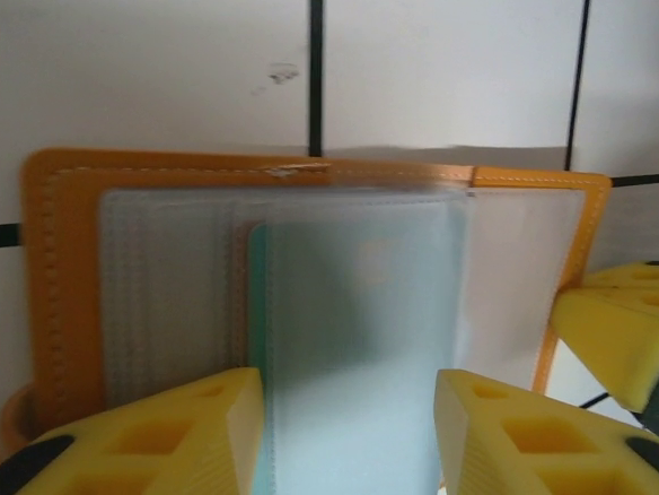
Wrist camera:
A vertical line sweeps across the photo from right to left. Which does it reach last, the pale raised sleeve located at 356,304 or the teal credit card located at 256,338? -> the teal credit card
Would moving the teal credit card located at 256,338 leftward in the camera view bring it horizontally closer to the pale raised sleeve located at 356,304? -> no
